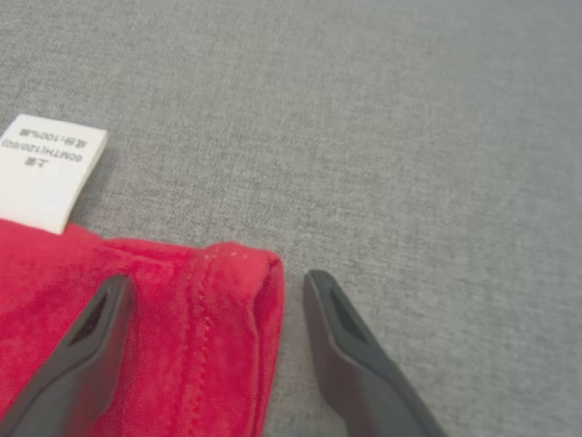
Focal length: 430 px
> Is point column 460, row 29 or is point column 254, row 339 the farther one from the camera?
point column 460, row 29
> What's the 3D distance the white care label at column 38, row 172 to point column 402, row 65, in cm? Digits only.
11.4
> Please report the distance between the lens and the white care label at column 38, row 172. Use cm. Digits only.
10.0
